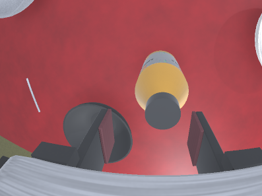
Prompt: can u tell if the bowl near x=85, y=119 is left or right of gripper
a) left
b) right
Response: a)

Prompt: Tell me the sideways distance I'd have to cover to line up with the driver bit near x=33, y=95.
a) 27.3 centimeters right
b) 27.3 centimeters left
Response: b)

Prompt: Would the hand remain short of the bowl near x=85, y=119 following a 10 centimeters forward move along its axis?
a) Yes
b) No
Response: a)

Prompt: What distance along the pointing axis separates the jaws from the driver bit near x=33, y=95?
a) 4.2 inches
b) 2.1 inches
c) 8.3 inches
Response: c)

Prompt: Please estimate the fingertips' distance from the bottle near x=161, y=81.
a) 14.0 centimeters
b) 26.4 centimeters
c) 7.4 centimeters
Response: c)

